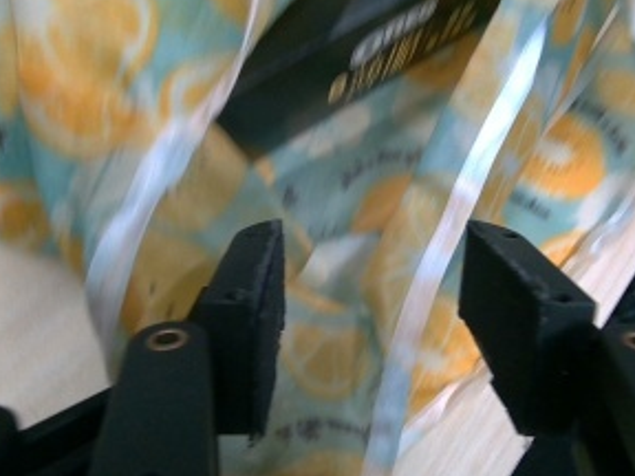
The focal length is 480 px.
Judging by depth only, is the spot at pixel (1, 386) nearer to the viewer than the spot at pixel (265, 358)?
A: No
B: Yes
A
Judging by depth only, is the spot at pixel (510, 472) nearer to the viewer than the spot at pixel (135, 371)?
A: No
B: Yes
A
Judging by depth only, is the spot at pixel (272, 261) nearer to the viewer than the spot at pixel (168, 349)?
A: Yes
B: No
B
What's the distance to the spot at pixel (627, 144) from the camera position?
A: 10.0 centimetres
B: 21.2 centimetres
C: 14.6 centimetres
B
